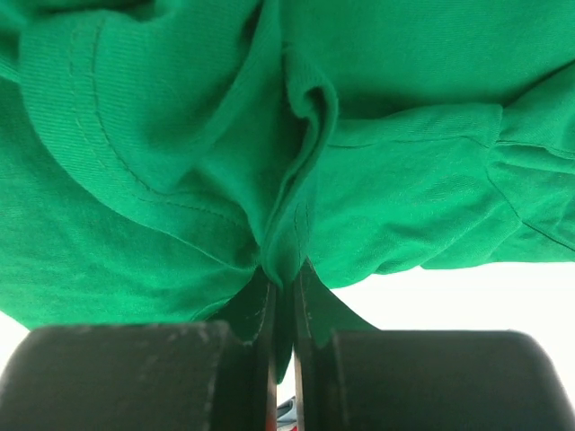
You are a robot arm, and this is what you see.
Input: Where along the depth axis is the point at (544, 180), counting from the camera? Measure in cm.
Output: 21.4 cm
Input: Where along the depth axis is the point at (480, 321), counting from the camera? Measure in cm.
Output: 49.4 cm
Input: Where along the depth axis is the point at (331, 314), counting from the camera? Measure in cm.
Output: 8.3 cm
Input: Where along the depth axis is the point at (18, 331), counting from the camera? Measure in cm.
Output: 17.0 cm
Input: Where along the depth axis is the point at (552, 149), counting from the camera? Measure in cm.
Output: 18.5 cm
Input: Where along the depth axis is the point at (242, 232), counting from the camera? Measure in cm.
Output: 14.8 cm
